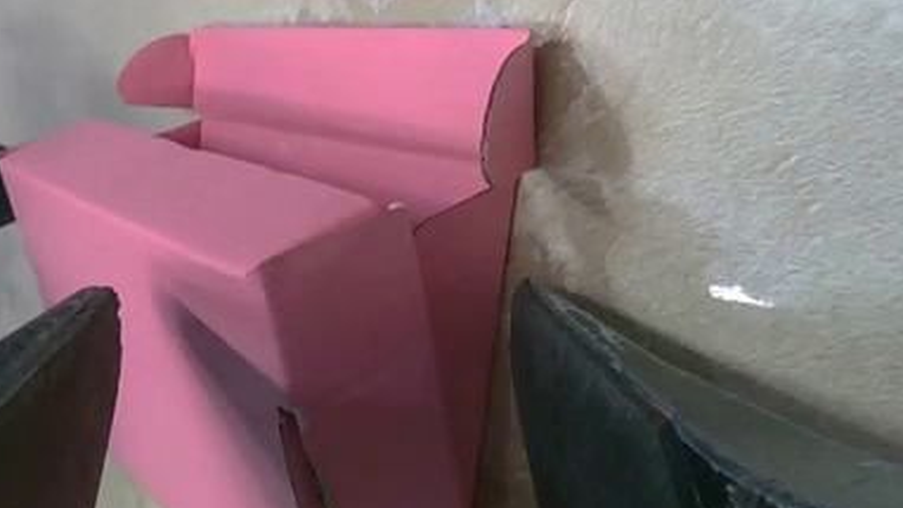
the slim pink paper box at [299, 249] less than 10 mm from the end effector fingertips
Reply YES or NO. NO
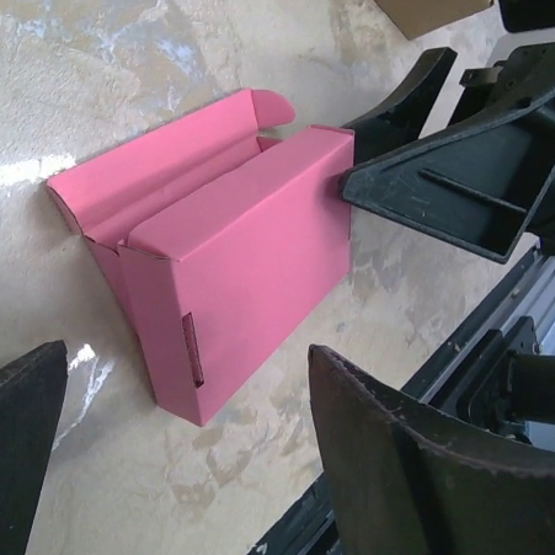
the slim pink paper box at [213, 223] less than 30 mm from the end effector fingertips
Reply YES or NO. NO
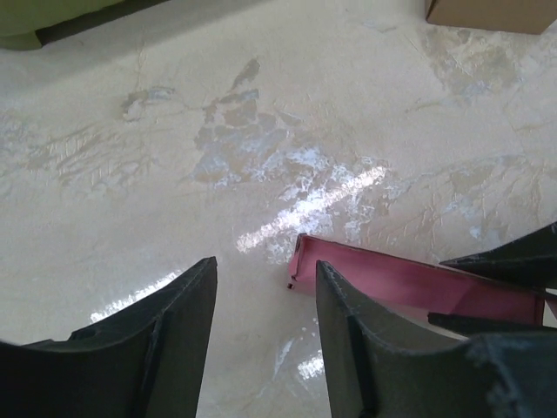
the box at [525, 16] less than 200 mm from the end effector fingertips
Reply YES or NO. NO
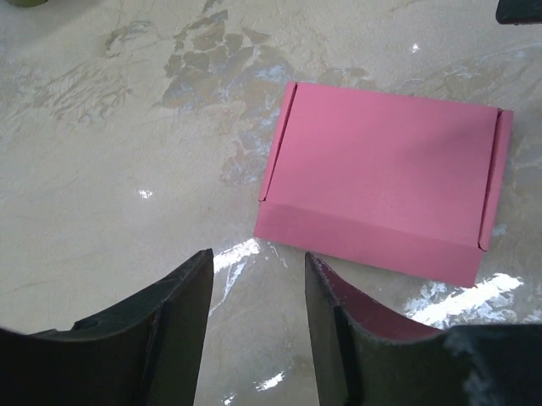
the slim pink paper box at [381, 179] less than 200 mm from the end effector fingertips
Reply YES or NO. YES
